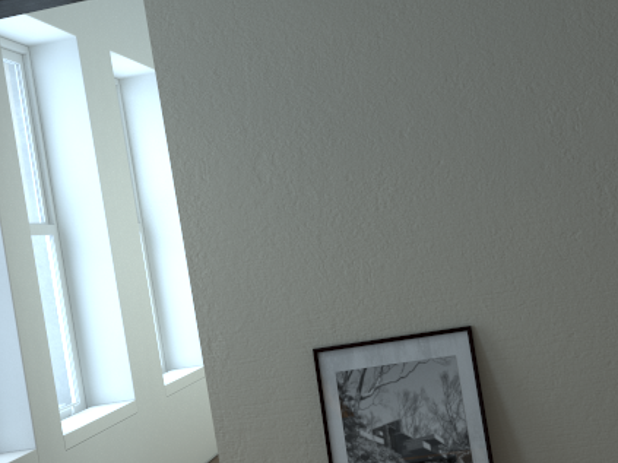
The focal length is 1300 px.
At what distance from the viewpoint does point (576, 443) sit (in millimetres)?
5653

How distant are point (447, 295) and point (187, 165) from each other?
1.30 metres

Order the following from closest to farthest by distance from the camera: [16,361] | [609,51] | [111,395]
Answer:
[609,51] < [16,361] < [111,395]

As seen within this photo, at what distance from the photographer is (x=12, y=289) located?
6325 mm

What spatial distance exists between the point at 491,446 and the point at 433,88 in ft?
5.16

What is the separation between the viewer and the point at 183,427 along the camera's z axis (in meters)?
9.05

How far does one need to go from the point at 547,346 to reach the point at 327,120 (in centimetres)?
136

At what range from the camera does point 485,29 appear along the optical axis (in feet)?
18.7

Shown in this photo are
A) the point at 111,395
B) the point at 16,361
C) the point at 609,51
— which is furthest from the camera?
the point at 111,395

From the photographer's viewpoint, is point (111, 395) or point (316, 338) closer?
point (316, 338)

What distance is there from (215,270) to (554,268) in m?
1.49

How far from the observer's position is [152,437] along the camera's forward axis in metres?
8.28

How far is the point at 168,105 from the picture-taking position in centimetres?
589

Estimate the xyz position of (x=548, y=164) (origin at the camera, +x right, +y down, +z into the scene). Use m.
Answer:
(1.02, -0.29, 5.66)

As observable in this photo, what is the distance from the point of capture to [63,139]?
8.10 meters

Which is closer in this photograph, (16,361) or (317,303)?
(317,303)

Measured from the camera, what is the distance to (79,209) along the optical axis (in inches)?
319

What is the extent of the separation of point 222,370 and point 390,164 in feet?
3.93

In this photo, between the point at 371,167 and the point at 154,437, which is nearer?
the point at 371,167

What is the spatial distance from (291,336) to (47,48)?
3.23m

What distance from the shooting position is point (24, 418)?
20.7ft

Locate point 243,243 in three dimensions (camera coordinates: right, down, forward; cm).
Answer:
(-30, 5, 585)

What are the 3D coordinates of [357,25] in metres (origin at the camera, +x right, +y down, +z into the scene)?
(0.21, -0.91, 5.77)
